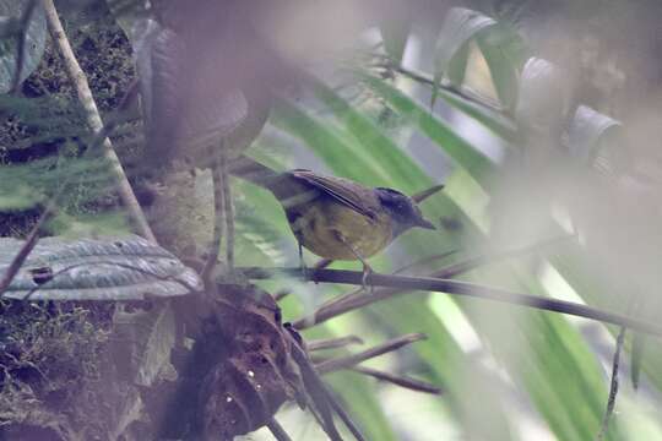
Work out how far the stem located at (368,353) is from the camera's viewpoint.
97.5 cm
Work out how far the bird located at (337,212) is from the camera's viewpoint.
115.2 cm
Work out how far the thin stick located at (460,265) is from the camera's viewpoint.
97.4 cm
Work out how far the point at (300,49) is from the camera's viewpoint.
75.6 cm
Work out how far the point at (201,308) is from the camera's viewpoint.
88.7 cm
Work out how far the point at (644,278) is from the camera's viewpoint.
102.5 cm
